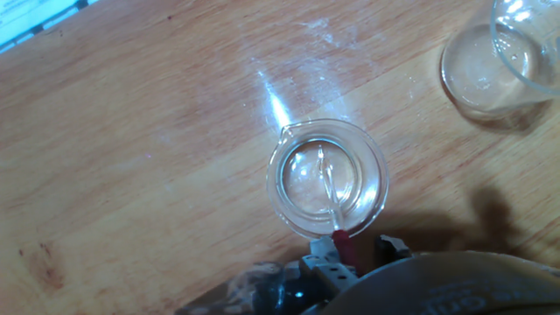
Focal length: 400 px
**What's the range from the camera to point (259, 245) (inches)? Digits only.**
12.7

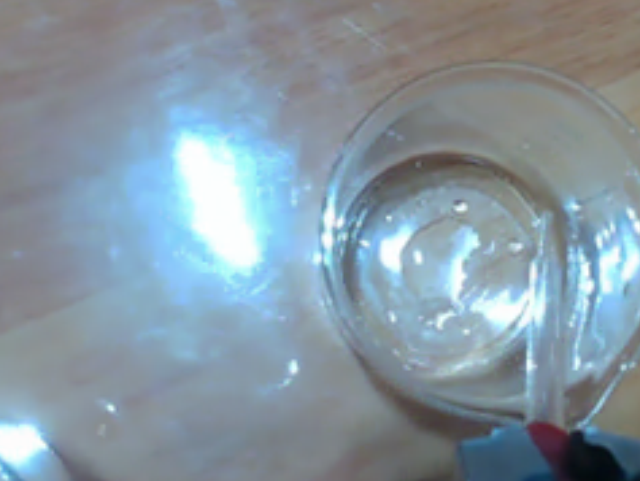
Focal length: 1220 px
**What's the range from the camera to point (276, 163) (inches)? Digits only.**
14.7

